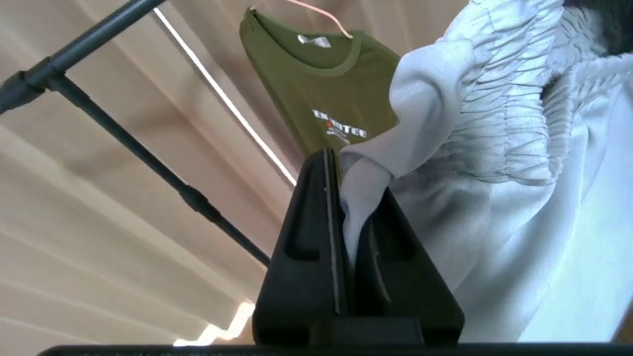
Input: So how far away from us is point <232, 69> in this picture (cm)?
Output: It's about 70.9 centimetres away.
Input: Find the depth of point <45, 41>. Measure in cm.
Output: The camera is 58.3 centimetres from point <45, 41>.
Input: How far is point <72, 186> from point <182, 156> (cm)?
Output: Roughly 27.1 centimetres.
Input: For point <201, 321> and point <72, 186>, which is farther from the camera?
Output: Point <201, 321> sits farther back.
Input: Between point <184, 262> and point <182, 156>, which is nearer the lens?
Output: Closer: point <182, 156>
